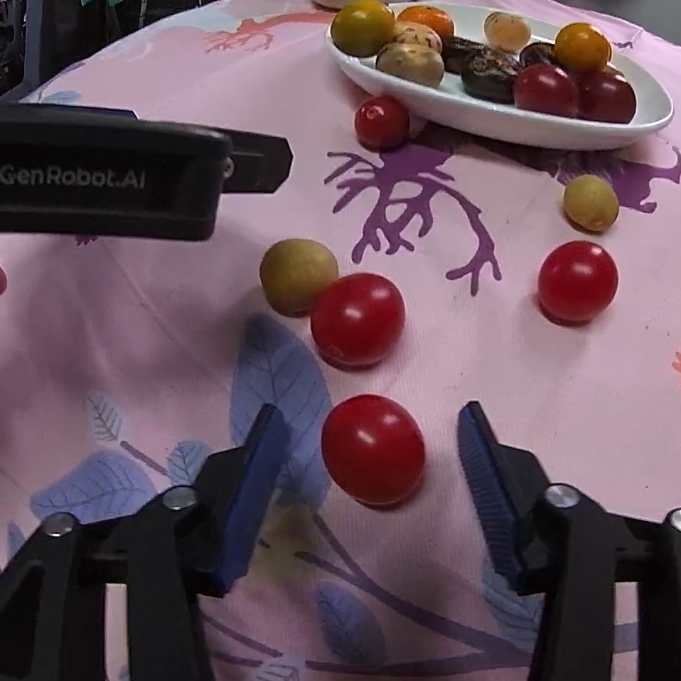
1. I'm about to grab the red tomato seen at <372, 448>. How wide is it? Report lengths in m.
approximately 0.027 m
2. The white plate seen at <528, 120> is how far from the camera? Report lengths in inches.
approximately 7.3 in
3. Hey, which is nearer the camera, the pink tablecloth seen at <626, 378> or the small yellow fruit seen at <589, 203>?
the pink tablecloth
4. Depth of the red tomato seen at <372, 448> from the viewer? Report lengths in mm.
approximately 106 mm
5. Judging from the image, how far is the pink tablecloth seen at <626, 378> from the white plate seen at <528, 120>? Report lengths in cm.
approximately 12.5 cm
